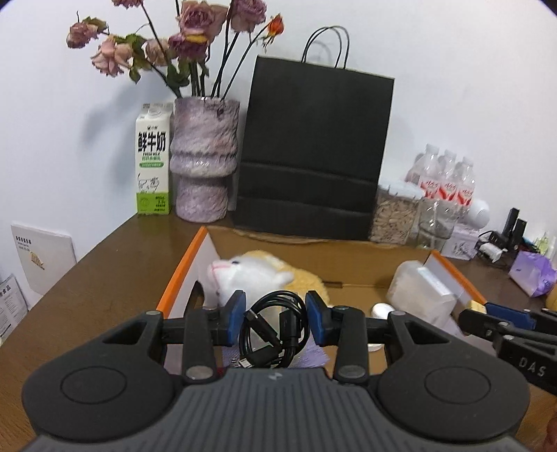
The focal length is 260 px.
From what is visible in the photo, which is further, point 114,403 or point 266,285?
point 266,285

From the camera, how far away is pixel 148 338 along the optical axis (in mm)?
74

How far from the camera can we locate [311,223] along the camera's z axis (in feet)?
1.605

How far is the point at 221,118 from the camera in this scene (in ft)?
1.385

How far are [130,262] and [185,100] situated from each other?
289mm

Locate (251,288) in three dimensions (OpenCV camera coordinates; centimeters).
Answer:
(-1.8, 4.0, 18.3)

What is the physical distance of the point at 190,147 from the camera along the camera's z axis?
1.392 ft

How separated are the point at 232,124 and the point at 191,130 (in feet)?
0.259

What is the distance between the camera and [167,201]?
50.9 cm

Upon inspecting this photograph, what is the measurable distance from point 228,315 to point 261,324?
44 mm

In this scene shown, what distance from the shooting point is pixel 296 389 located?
0.053 metres

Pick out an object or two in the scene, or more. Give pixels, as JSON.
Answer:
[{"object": "coiled black USB cable", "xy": [274, 330]}]

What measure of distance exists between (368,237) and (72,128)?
0.825 m

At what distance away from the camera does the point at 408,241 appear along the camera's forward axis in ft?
1.698

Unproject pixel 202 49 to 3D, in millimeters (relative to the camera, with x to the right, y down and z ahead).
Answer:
(-112, -276, 309)

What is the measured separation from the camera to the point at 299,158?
1.474ft

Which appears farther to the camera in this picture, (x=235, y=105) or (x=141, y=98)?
(x=141, y=98)

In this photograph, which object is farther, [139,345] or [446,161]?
[446,161]
